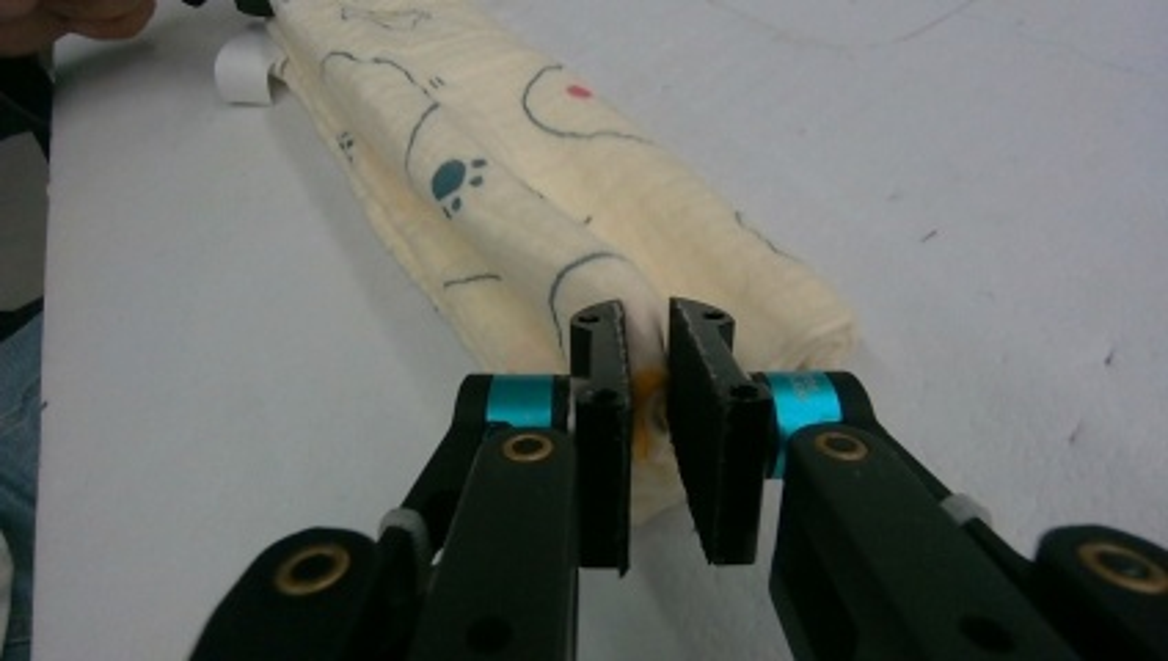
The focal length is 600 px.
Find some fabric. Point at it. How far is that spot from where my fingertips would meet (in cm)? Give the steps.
Where the fingertips would meet: pixel (630, 364), depth ≈ 11.2 cm
Fabric: pixel (541, 216), depth ≈ 13.6 cm
Forward = object depth - fingertip depth = 13.6 - 11.2 = 2.4 cm
Right of the fingertips ≈ -1.8 cm
Down from the fingertips ≈ -3.2 cm
Total distance = √(forward² + right² + down²) = √(2.4² + (-1.8)² + (-3.2)²) = 4.4 cm
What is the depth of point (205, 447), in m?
0.156
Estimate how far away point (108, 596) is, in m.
0.138
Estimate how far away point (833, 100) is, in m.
0.171
